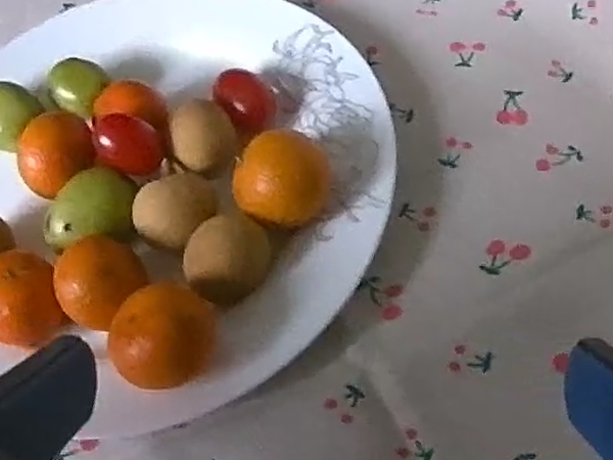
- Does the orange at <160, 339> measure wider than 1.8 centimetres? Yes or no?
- yes
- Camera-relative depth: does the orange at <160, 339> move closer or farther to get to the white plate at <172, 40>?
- farther
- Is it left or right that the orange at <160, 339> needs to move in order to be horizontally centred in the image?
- right
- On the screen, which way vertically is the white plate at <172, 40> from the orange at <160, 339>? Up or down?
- up
